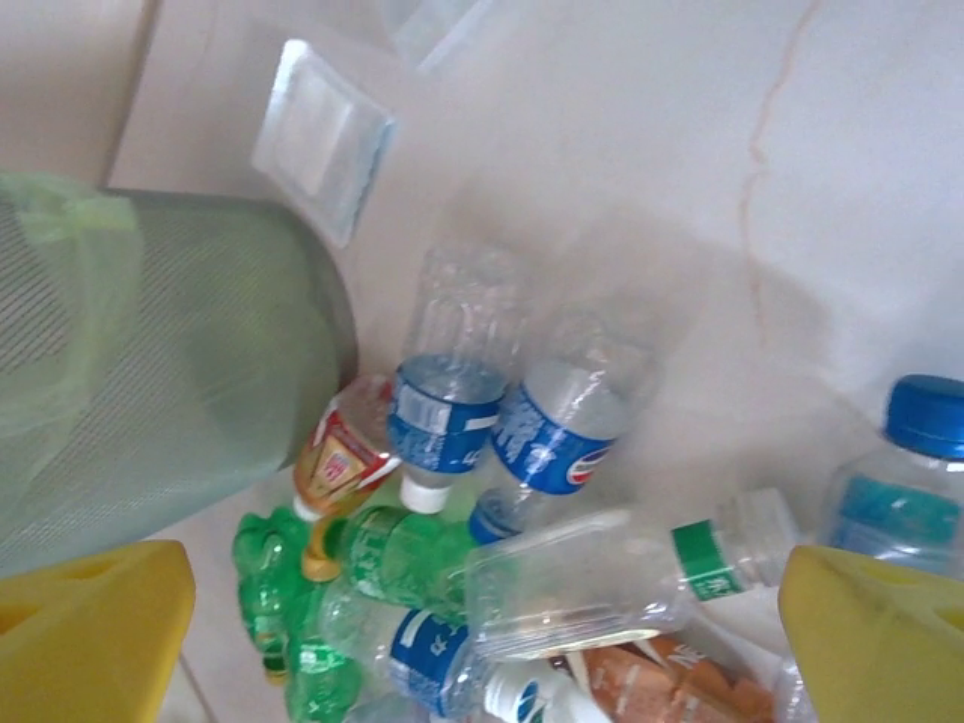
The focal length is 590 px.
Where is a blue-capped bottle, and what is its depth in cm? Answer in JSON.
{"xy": [591, 372], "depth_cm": 28.6}
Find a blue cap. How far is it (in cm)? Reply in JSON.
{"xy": [925, 410], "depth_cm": 20.0}
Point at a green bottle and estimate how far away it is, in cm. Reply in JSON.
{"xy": [268, 543], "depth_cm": 47.5}
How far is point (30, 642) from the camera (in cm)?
6.3
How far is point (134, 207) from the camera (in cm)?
32.7
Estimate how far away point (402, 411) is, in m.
0.319
